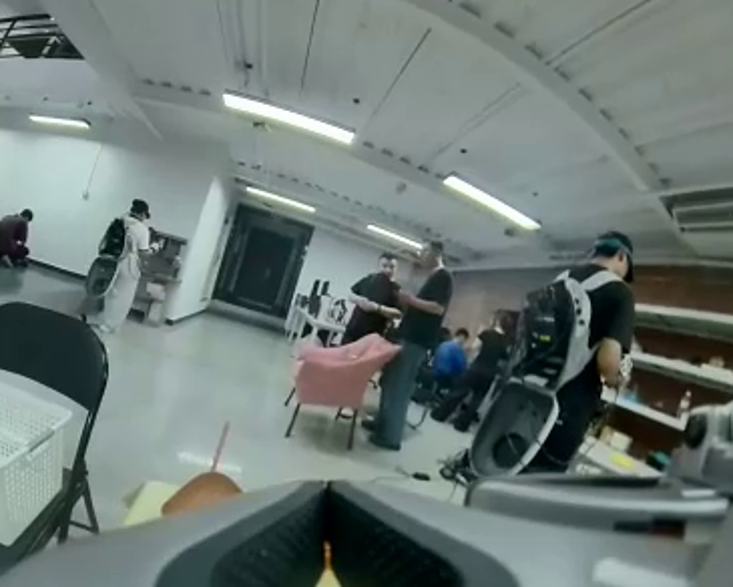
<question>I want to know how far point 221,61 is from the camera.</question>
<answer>Looks like 2.28 metres.</answer>
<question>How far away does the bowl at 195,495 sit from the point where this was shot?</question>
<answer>Roughly 0.52 metres from the viewpoint.</answer>
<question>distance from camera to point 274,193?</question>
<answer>Depth: 4.86 metres.</answer>
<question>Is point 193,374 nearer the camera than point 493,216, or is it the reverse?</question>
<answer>Point 193,374 is the nearer one.</answer>
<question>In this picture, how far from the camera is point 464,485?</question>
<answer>Point 464,485 sits about 1.99 metres away.</answer>
